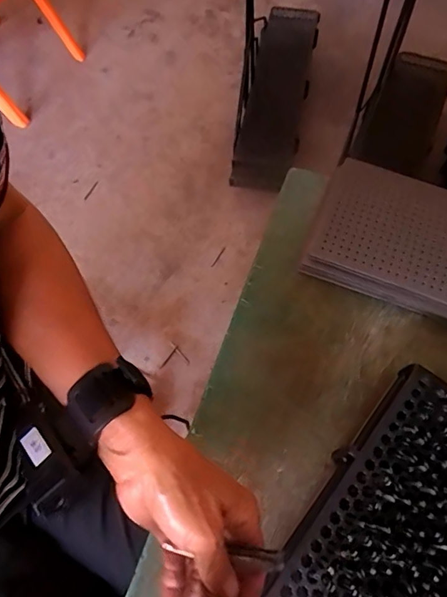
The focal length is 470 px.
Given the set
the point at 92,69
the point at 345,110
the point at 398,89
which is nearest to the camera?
the point at 398,89

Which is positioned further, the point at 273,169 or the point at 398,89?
the point at 398,89

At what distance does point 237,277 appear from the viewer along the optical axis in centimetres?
113.6

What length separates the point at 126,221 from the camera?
114.0 cm

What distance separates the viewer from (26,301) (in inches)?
12.48

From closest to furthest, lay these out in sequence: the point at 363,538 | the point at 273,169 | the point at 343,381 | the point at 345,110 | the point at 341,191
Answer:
the point at 363,538
the point at 343,381
the point at 341,191
the point at 273,169
the point at 345,110

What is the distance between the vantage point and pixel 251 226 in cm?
116.3

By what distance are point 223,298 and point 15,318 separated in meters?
0.792

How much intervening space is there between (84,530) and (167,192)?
91.4cm

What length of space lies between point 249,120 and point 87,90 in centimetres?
53.0

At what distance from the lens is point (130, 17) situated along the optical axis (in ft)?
4.903

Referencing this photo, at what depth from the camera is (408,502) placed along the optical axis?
33.9cm

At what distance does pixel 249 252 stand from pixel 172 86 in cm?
59.3

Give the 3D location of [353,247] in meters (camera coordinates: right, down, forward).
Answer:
(0.134, -0.053, 0.477)

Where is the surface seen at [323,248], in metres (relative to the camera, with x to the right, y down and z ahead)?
(0.103, -0.052, 0.478)

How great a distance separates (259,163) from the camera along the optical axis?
1.135 meters

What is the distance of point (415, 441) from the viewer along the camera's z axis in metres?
0.361

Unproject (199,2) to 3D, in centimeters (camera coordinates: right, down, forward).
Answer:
(-7.7, -95.9, 146.4)

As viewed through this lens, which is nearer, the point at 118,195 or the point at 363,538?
the point at 363,538

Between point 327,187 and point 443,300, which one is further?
point 327,187

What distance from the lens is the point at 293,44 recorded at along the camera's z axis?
1.265 meters

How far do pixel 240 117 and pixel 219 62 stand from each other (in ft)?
0.998
